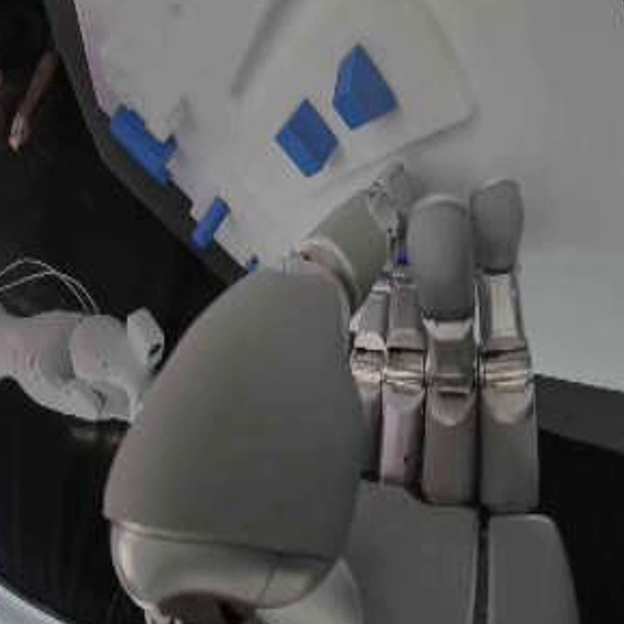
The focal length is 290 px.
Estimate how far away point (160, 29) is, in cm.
11.7
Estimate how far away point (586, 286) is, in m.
0.102
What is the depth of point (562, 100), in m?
0.061
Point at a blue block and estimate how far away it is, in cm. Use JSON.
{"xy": [361, 91], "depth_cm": 8.2}
